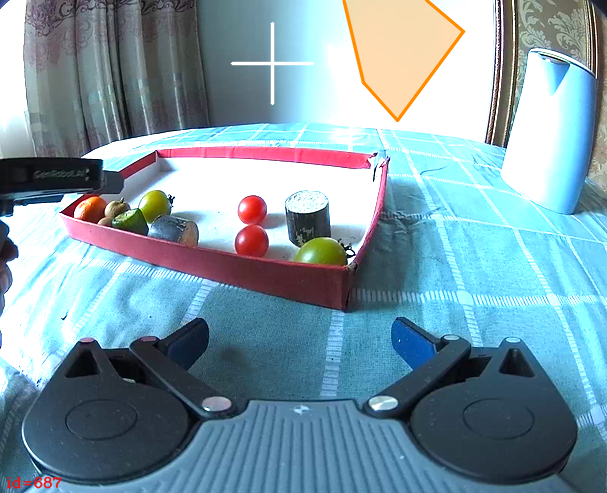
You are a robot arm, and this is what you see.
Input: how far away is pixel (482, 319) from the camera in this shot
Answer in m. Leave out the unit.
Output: 0.155
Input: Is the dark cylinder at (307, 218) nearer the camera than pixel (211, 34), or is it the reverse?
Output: dark cylinder at (307, 218)
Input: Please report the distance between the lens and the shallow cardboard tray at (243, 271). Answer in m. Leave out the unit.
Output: 0.171
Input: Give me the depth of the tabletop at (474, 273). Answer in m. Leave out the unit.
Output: 0.189
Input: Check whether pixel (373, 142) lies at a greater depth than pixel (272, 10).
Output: nope
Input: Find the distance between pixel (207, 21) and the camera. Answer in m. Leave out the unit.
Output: 0.913
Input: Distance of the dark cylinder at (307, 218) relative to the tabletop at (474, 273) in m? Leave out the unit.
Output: 0.136
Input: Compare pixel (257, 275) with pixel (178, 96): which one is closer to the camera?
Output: pixel (257, 275)
